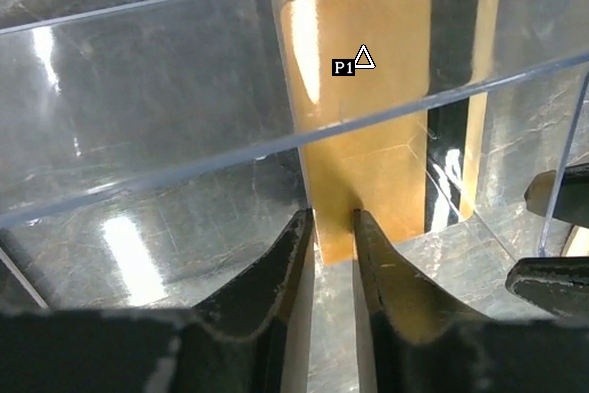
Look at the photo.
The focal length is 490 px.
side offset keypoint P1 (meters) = right by 0.008
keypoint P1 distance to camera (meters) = 0.119
